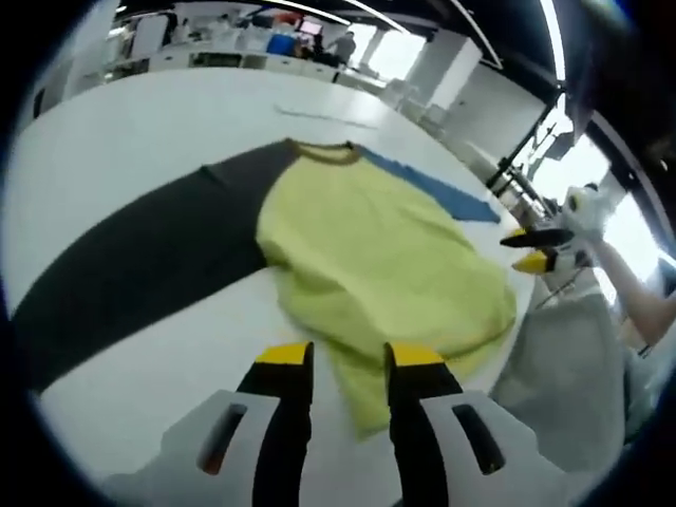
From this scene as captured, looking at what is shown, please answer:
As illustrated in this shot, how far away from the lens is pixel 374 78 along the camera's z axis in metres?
3.69

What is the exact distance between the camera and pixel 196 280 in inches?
5.33

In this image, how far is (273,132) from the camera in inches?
12.58

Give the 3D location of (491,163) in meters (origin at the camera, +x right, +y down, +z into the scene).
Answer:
(1.479, -0.863, 1.835)

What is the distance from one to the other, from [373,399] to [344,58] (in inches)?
198.59

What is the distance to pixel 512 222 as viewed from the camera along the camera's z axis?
2.029 ft

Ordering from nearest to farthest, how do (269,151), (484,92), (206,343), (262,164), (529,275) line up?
(206,343)
(262,164)
(269,151)
(529,275)
(484,92)

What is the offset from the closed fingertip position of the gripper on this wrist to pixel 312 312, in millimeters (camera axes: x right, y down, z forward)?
(-22, -6, 25)

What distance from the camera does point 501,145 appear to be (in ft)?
11.15

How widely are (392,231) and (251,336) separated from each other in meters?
0.19

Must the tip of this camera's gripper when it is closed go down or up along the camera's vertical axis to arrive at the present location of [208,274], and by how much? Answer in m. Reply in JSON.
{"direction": "up", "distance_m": 0.031}

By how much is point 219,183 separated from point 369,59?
6.83 m

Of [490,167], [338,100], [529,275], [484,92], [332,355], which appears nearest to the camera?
[332,355]

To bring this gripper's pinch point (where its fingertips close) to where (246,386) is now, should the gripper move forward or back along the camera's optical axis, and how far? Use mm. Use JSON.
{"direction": "back", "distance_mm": 59}

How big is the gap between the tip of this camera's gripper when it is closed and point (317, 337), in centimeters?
3.4

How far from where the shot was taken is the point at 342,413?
0.12 metres

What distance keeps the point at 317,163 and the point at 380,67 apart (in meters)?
6.37

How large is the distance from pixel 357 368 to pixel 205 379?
10.3cm

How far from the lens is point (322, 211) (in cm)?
23.3

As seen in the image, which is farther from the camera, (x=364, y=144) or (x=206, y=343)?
(x=364, y=144)

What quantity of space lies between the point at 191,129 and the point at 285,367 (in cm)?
35.5

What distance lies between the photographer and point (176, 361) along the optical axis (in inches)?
3.75

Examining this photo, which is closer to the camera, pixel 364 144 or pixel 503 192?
pixel 364 144

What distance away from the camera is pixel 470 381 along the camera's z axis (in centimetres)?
16.9

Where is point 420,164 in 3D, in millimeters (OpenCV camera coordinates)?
(181, -205, 506)

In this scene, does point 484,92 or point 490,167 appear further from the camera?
point 484,92

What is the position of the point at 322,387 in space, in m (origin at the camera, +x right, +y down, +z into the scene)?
(-0.016, 0.092, 0.127)
